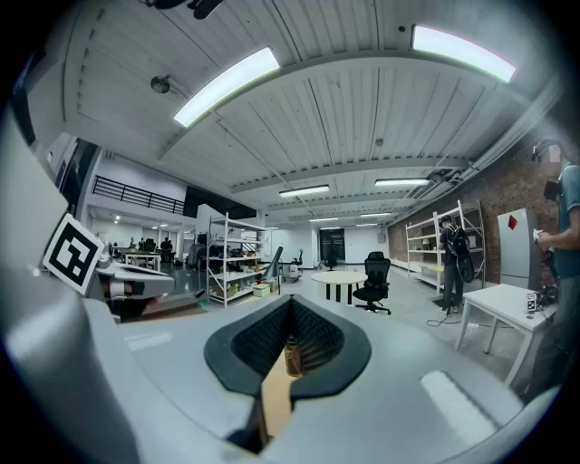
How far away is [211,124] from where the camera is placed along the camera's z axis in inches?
53.63

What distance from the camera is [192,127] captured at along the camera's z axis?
3.874 ft

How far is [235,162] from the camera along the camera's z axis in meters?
2.284

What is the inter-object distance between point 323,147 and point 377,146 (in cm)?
87.6

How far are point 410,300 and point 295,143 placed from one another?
3.702 m

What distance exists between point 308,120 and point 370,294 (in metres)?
2.632

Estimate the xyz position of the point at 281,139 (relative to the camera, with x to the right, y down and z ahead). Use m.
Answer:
(-0.172, -1.332, 1.779)

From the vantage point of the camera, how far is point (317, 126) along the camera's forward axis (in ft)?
5.020

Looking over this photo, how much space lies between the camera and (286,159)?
2.262 meters

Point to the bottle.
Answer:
(293, 356)

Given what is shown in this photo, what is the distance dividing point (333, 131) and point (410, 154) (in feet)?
5.077

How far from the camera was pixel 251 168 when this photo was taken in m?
2.502

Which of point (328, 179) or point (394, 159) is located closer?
point (394, 159)

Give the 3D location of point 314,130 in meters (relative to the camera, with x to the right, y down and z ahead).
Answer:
(0.295, -1.356, 1.596)

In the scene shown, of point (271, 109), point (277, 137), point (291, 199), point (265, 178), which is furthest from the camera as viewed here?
point (291, 199)

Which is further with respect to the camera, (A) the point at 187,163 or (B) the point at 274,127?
(A) the point at 187,163

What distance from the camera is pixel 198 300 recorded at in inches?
85.31

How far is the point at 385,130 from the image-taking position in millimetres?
1418
